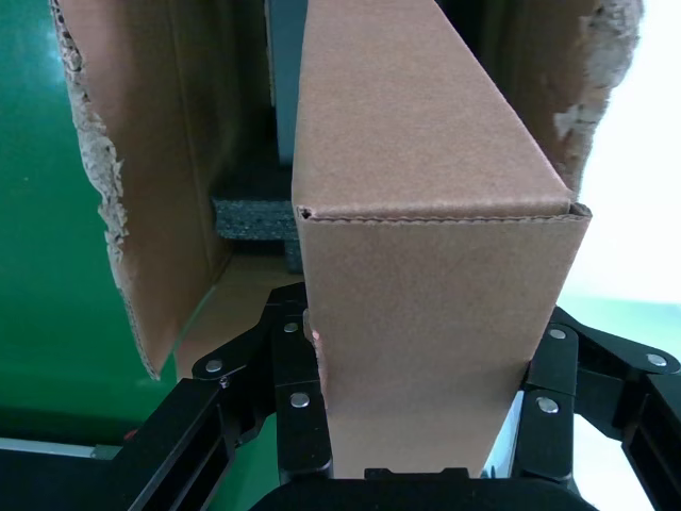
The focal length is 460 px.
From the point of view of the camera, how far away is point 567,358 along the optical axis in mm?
112

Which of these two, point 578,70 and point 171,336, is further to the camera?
point 171,336

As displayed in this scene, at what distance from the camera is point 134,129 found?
30.3 cm

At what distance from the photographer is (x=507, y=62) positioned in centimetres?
37.6

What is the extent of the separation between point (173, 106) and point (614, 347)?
13.66 inches

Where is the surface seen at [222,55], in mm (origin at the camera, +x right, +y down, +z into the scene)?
(-117, -199, 465)

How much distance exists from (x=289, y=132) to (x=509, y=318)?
432 mm

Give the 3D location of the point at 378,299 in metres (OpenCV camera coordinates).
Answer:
(0.008, 0.009, 0.098)

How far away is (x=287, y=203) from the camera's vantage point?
1.399ft

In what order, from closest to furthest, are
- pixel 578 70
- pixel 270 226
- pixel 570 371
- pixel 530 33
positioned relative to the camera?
pixel 570 371
pixel 578 70
pixel 530 33
pixel 270 226

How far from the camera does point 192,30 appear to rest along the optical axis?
15.39 inches

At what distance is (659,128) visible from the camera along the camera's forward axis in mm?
429

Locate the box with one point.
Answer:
(434, 212)

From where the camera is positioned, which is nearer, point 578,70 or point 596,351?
point 596,351

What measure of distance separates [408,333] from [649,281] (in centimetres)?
50.5

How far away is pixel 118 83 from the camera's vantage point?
0.927 feet

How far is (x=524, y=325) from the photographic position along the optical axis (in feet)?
0.34

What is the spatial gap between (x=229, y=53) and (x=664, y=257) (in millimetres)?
507
